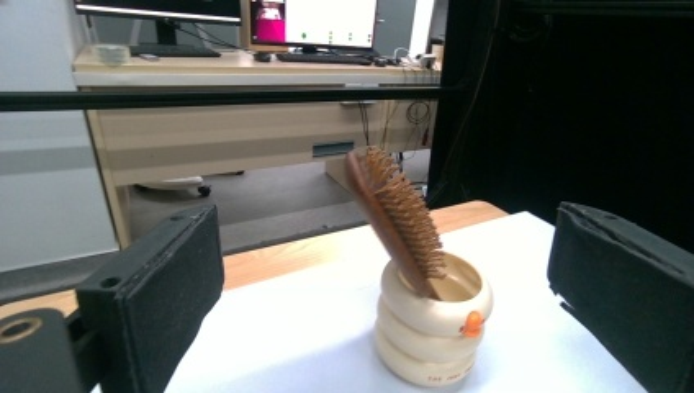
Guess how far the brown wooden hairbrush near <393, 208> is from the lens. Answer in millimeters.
Close to 251 mm.
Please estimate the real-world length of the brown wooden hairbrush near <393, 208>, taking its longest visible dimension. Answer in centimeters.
It measures roughly 11.6 cm.
